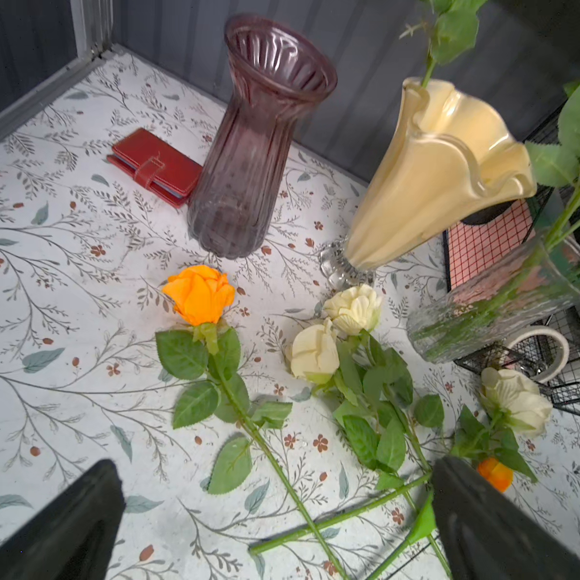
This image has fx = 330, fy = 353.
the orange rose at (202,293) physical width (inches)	2.4
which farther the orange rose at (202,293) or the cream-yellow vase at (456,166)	orange rose
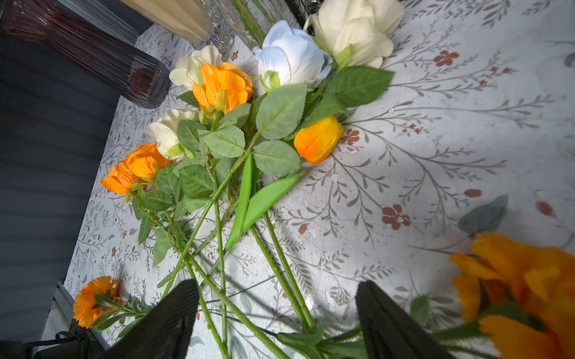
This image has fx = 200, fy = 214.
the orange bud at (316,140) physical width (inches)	1.2
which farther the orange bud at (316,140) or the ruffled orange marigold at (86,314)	ruffled orange marigold
